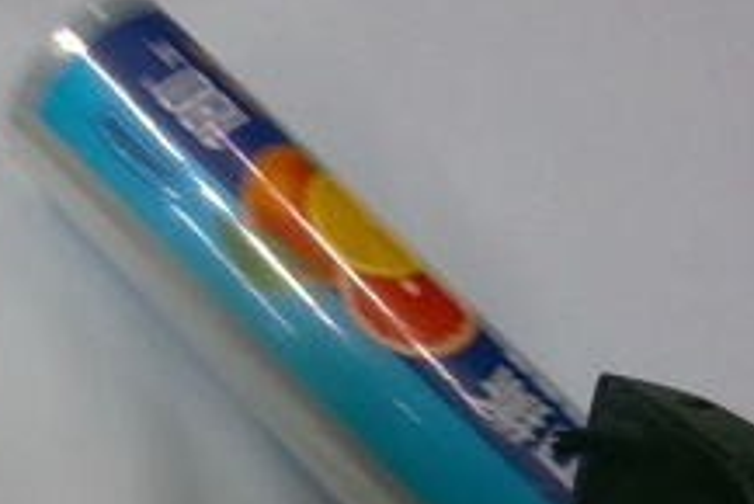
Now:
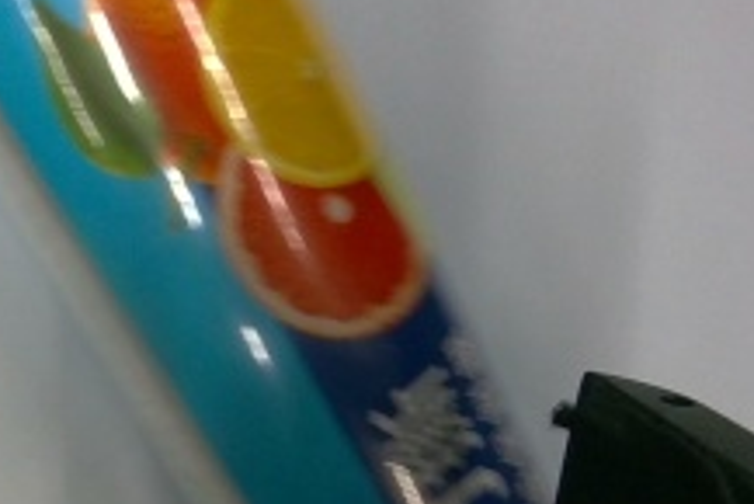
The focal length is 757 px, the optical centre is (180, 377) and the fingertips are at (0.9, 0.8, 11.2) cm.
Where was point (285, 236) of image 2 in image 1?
[382, 305]
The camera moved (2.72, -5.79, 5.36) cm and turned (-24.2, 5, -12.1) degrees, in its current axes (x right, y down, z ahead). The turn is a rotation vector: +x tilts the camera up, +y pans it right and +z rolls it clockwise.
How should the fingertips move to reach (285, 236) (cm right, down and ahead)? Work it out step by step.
Match in image 1: (382, 305)
Lens distortion: small
With the camera's turn undone = (382, 305) rotated by (24.2, -5, 12.1) degrees = (381, 0)
Parallax in y = 0 - 236 = -236 px
Pixels from centre = 0 - 377 = -377 px
Depth = (focal length * move down - pixels from centre * move ahead) / parallax = (757 * (-5.79) - (-377) * 5.36) / (-236) = (-4383.03 - (-2020.72)) / (-236) = -2362.31 / (-236) = 10.0 cm
Right of the camera = (x - centre x) * depth / focal length = (285 - 180) * 10.0 / 757 = 1.4 cm
Down from the camera = (y - centre y) * depth / focal length = (236 - 377) * 10.0 / 757 = -1.9 cm
Offset = (right, down, depth) - fingertips = (1.4, -1.9, 10.0) - (0.9, 0.8, 11.2) = (0.5, -2.7, -1.2) cm
Would the fingertips close on that exact spot? no
